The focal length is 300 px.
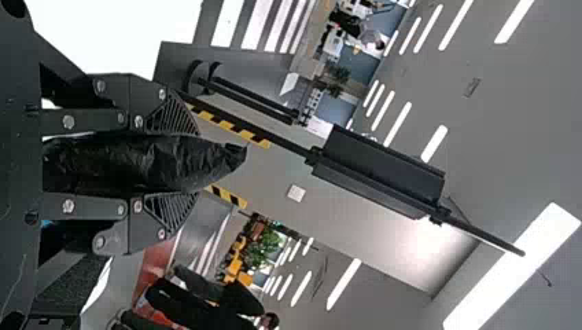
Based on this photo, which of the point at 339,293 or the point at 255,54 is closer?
the point at 255,54

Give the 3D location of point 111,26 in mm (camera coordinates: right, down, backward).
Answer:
(-259, -197, -424)

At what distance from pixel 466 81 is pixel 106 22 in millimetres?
4610

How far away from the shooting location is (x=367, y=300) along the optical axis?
3.838 m

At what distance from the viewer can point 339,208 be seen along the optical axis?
2514 millimetres

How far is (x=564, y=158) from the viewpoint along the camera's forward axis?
1991mm

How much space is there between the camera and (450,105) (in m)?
4.195

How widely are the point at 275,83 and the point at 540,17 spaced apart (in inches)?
149.85

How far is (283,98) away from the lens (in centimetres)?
723.9

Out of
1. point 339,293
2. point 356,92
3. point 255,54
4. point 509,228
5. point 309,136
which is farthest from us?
point 356,92

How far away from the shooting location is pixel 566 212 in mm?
1795

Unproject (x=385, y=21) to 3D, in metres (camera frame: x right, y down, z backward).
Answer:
(3.433, -5.231, -10.838)

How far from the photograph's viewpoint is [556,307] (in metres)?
1.593

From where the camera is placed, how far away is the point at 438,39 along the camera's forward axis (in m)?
6.530

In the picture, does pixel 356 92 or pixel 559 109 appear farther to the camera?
pixel 356 92

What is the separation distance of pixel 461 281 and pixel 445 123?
2431mm

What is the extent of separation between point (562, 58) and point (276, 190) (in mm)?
2651

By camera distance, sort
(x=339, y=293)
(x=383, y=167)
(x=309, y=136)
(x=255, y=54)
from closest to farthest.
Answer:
(x=383, y=167) < (x=309, y=136) < (x=255, y=54) < (x=339, y=293)

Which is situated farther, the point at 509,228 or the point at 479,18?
the point at 479,18

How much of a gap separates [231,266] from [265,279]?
3.422ft

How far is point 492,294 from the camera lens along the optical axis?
202.7 centimetres

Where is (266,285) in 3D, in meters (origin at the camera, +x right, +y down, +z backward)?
(-0.657, 3.263, -7.957)

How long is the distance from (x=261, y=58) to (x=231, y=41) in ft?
4.094
